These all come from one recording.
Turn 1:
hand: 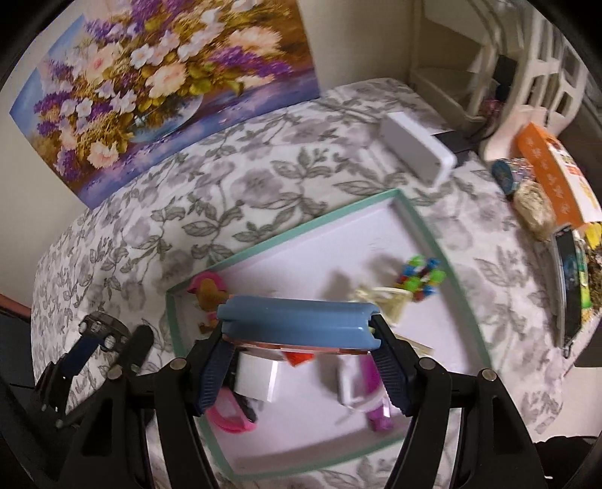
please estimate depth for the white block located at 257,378 0.189 m.
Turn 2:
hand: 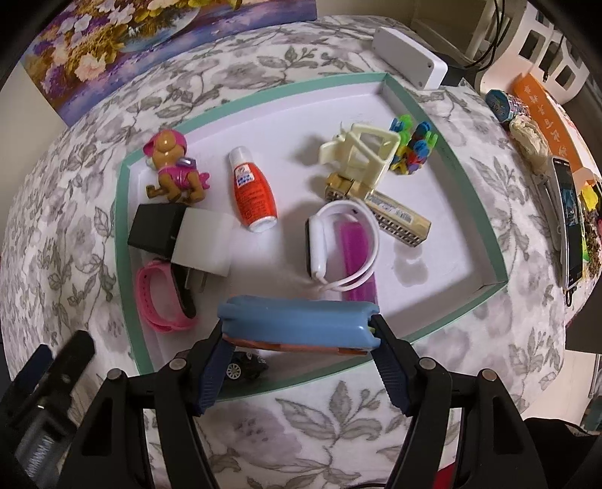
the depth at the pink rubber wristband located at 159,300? 0.170 m.
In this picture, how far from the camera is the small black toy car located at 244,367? 0.127 m.
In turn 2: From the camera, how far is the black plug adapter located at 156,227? 0.150 m.
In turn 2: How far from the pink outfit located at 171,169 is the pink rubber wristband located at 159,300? 0.111 m.
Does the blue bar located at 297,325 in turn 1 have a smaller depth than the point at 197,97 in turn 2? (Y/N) Y.
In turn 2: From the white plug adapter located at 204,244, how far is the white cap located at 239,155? 0.079 m.
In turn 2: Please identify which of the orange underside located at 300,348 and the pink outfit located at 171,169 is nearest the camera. The orange underside.
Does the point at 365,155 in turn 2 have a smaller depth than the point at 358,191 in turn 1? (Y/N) Y.
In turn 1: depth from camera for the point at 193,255 0.278 m.
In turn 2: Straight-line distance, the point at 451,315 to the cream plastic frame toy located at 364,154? 0.128 m.
